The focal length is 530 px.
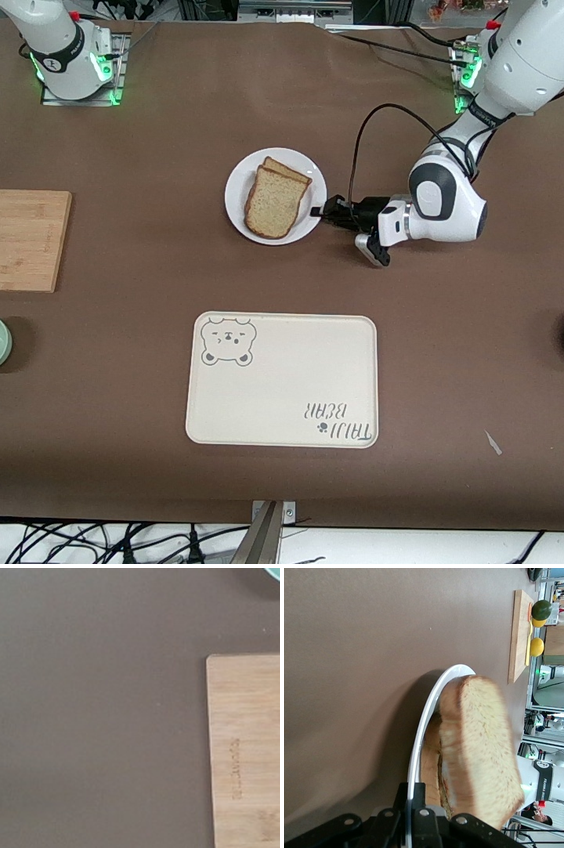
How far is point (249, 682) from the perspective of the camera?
1.751 feet

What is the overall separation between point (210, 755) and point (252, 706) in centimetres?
6.9

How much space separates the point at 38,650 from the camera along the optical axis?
0.589m

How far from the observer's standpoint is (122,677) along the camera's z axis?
0.576 metres

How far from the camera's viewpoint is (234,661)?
0.533 m

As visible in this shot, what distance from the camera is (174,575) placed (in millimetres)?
539

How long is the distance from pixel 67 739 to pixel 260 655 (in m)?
0.231

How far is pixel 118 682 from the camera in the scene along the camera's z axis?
0.578 metres

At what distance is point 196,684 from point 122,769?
12.7cm

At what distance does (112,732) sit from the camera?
593 millimetres

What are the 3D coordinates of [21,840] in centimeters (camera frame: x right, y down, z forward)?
(-13.2, 15.1, 64.8)

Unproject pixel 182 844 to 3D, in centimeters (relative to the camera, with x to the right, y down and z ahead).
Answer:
(4.9, 15.4, 60.6)

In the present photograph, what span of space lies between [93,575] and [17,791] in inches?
10.14

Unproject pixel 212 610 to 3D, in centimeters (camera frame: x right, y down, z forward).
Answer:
(7.5, -10.0, 53.8)

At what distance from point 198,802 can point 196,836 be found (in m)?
0.041

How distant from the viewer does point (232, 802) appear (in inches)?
22.40

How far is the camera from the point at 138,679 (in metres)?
0.573
